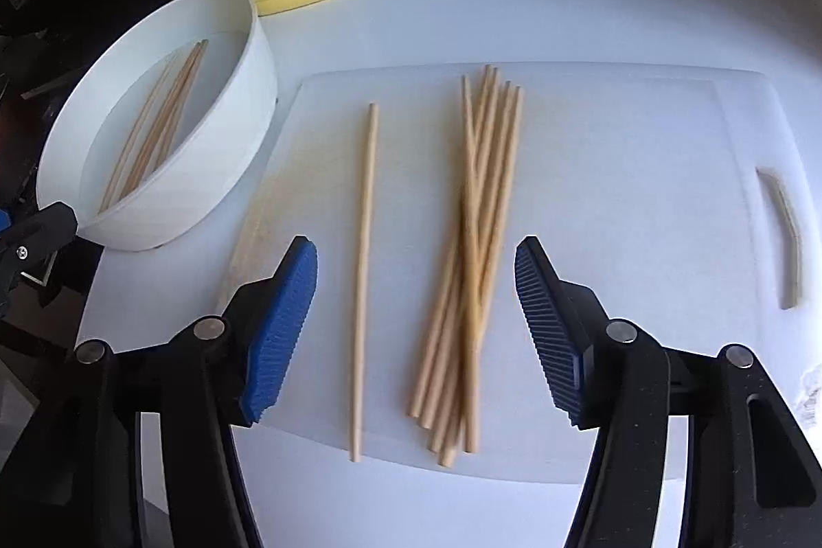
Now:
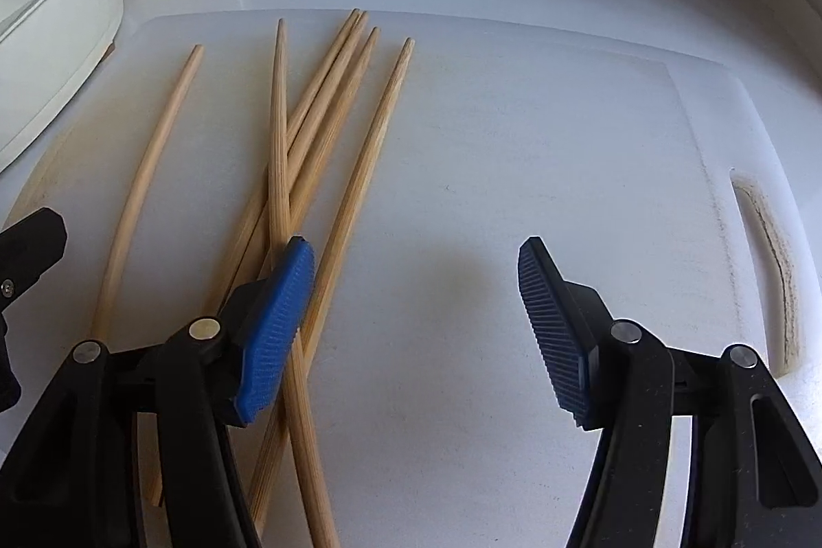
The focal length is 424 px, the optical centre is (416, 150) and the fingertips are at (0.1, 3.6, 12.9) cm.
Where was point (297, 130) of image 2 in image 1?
[475, 173]
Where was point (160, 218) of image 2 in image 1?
[383, 249]
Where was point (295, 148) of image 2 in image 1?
[474, 187]
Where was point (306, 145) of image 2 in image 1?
[481, 183]
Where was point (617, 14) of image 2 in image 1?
[677, 35]
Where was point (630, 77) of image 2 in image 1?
[687, 98]
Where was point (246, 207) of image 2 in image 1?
[449, 238]
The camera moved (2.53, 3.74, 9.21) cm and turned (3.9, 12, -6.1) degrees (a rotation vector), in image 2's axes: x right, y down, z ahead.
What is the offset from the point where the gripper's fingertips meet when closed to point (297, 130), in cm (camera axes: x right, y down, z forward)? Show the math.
In image 1: (475, 173)
Lens distortion: small
Without the rotation = (475, 173) rotated by (-3.9, -12, 6.1) degrees = (382, 203)
Shift in x = 382 - 297 = 85 px
Pixels from centre = 382 - 416 = -34 px
Depth = (focal length * move right - pixels from centre * move ahead) / shift = (424 * 2.53 - (-34) * 9.21) / 85 = (1072.72 - (-313.14)) / 85 = 1385.86 / 85 = 16.3 cm
Right of the camera ~ -4.7 cm
Down from the camera ~ -0.8 cm
Offset = (right, down, depth) - fingertips = (-4.7, -0.8, 16.3) - (0.1, 3.6, 12.9) = (-4.8, -4.4, 3.4) cm
Between the fingers? no
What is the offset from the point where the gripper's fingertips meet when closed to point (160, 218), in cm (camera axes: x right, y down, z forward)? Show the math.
In image 1: (383, 249)
Lens distortion: too large to triangulate
Estimated depth ~ 14.4 cm
Right of the camera ~ -10.1 cm
Down from the camera ~ 2.6 cm
Offset = (right, down, depth) - fingertips = (-10.1, 2.6, 14.4) - (0.1, 3.6, 12.9) = (-10.2, -1.0, 1.5) cm
Between the fingers? no
